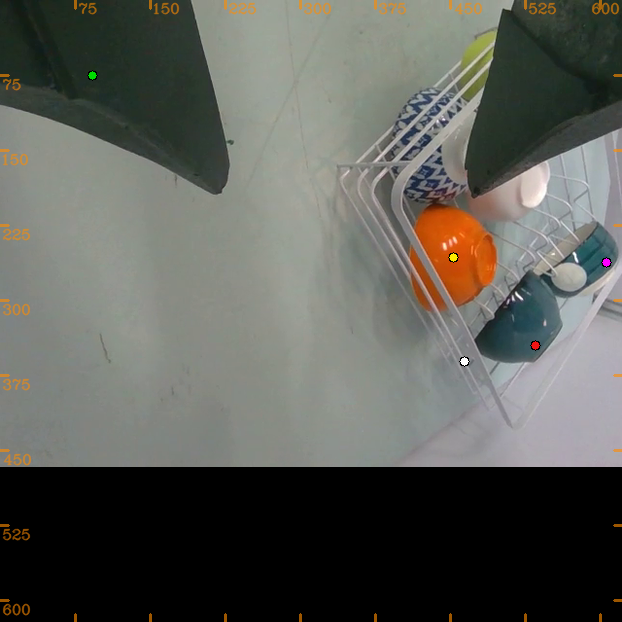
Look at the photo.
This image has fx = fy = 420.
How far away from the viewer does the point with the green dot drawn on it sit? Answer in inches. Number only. 3
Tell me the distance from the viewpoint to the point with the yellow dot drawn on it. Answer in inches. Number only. 15
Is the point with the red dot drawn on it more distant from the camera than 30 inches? No
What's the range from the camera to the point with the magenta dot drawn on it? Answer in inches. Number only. 20
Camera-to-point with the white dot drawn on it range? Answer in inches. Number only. 23
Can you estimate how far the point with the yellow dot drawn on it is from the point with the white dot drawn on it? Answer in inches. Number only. 11
